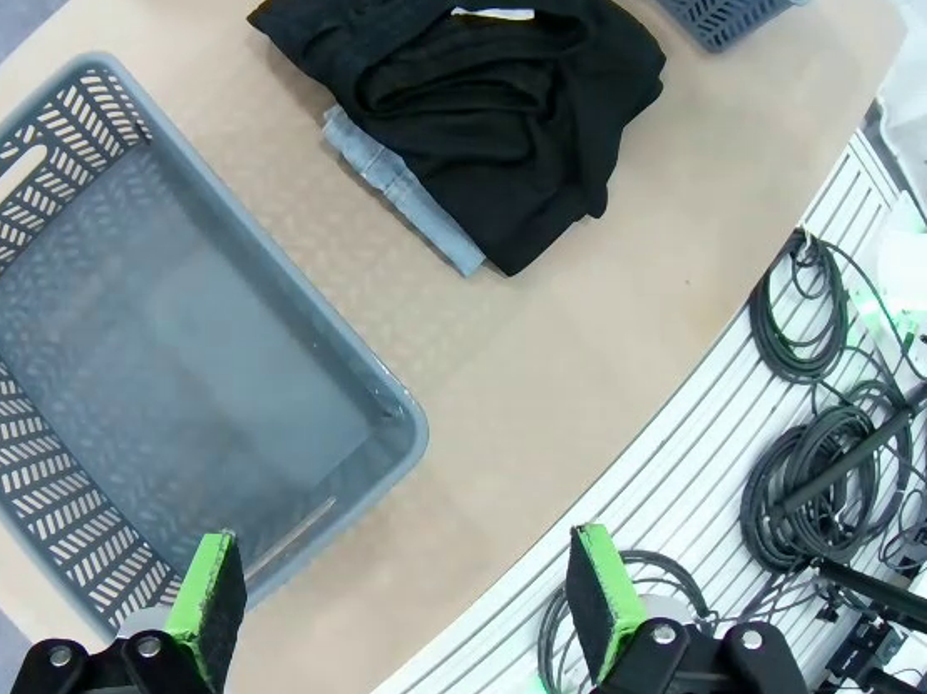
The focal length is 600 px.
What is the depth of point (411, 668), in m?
0.56
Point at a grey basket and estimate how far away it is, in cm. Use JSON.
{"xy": [134, 371], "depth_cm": 41.0}
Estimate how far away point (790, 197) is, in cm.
46.3
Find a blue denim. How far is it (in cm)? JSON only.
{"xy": [376, 162], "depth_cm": 40.5}
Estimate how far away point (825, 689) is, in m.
0.57
